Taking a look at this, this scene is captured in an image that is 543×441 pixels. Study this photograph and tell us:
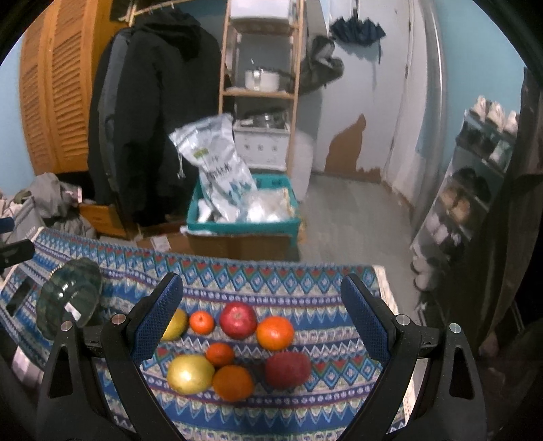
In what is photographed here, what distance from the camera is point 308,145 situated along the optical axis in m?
1.111

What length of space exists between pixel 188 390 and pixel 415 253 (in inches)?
51.97

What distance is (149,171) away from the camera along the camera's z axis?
2.184 ft

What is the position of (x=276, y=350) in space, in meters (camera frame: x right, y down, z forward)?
(0.023, 0.220, 0.302)

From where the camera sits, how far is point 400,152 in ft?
4.686

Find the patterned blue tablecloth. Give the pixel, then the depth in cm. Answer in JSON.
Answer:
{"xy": [305, 282], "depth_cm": 42.8}

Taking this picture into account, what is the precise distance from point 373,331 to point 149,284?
0.443 m

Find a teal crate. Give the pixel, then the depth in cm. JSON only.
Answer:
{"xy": [244, 224], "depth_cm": 61.0}

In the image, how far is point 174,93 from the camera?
0.555 meters

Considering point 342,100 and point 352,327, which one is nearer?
point 352,327

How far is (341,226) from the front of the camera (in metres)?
1.201

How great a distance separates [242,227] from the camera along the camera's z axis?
0.614 meters

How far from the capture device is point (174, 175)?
0.697m

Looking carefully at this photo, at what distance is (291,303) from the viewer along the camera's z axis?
0.403 m

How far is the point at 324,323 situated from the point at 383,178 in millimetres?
1756

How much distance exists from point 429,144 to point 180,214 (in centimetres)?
173.6

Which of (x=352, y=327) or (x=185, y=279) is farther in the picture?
(x=185, y=279)

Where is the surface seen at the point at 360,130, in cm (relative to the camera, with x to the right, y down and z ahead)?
(79.8, -72.6, 145.9)

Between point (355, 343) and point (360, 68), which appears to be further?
point (360, 68)
